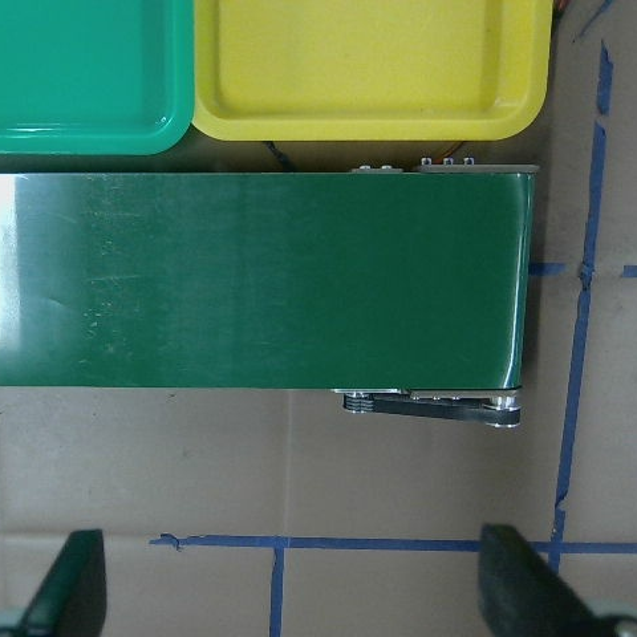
**Does the yellow tray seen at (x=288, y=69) lie closer than 6.3 in to the tips of the claw? (Y/N)**
N.

